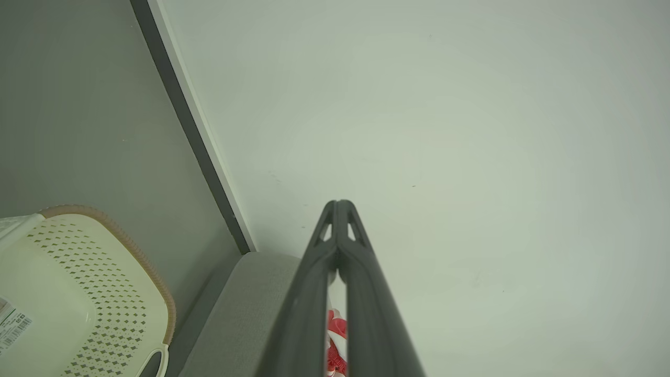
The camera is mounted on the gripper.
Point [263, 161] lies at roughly 67.9 cm from the camera.
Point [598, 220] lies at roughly 67.4 cm from the camera.
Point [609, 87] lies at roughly 51.4 cm from the camera.
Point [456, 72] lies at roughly 52.9 cm from the camera.
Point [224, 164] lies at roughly 69.4 cm from the camera.
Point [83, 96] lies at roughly 42.9 cm from the camera.
